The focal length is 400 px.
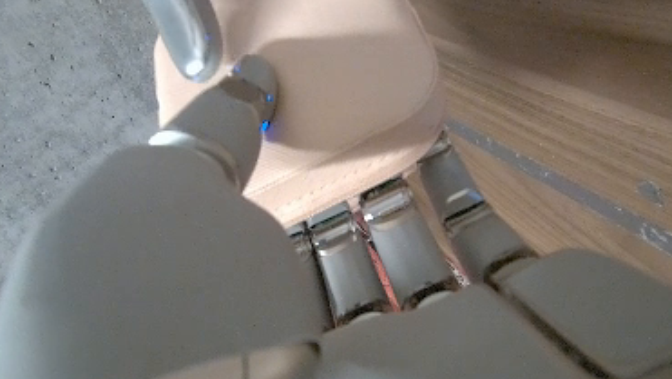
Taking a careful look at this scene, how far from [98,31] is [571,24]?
66.6cm

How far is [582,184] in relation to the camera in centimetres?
31.8

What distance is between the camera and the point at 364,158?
0.13 m

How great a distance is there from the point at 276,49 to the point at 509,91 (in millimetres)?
251

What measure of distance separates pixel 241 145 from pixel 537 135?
301mm

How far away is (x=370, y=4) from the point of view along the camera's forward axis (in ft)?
0.48

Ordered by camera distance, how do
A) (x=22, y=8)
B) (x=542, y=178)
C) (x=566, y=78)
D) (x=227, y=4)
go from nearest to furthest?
(x=227, y=4)
(x=566, y=78)
(x=542, y=178)
(x=22, y=8)

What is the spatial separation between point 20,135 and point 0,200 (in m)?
0.12

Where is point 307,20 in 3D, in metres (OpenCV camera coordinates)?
(-0.011, -0.055, 0.149)

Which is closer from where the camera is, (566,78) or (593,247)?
(566,78)

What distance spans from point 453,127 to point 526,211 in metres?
0.11

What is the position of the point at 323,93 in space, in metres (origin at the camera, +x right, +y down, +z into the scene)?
(-0.005, -0.029, 0.136)

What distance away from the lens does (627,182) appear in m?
0.28

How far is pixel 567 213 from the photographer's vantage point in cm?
34.7

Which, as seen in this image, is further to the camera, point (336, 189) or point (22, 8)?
point (22, 8)

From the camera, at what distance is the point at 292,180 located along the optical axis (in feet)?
0.42

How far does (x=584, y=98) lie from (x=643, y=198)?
7.1 cm

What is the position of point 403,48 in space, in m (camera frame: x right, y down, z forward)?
(0.021, -0.042, 0.136)

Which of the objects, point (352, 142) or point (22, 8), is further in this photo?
point (22, 8)

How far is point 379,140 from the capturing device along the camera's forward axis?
0.13 meters

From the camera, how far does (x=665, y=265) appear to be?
287 mm

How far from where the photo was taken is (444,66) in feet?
1.31

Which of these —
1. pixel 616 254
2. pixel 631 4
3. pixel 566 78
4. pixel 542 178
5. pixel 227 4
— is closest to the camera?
pixel 227 4
